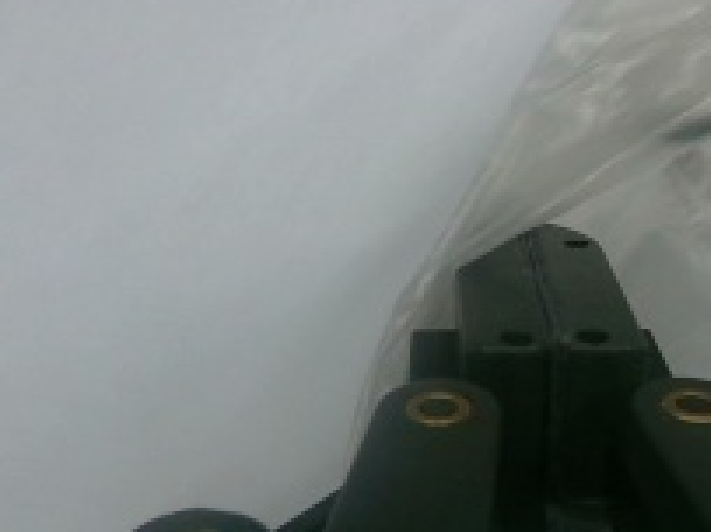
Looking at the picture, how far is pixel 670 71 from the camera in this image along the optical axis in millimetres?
122

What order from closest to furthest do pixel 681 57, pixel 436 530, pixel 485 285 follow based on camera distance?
pixel 436 530
pixel 485 285
pixel 681 57

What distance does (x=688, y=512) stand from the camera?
0.06 meters

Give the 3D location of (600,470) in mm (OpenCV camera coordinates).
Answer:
(28, 23, 82)

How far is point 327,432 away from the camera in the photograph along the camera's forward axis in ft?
0.42

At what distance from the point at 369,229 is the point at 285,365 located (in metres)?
0.03

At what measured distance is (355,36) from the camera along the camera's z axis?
0.15 m

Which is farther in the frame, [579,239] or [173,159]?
[173,159]

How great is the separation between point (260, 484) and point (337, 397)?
19 millimetres

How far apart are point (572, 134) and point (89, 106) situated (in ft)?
0.33

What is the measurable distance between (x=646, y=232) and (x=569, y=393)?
5.1 centimetres

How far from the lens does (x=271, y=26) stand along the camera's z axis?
0.16 metres

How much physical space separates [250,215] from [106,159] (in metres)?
0.04

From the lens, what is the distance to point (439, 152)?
139mm

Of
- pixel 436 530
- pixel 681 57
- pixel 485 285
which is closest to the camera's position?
pixel 436 530

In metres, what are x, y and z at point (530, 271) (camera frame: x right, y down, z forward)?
(0.024, 0.001, 0.103)

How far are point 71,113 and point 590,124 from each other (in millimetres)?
106

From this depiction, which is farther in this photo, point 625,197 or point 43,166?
point 43,166

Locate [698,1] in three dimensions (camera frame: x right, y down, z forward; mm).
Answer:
(57, -44, 121)

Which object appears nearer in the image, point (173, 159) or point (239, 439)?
point (239, 439)

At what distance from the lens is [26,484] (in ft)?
0.46

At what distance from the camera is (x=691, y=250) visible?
4.51 inches

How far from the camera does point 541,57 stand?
0.433ft
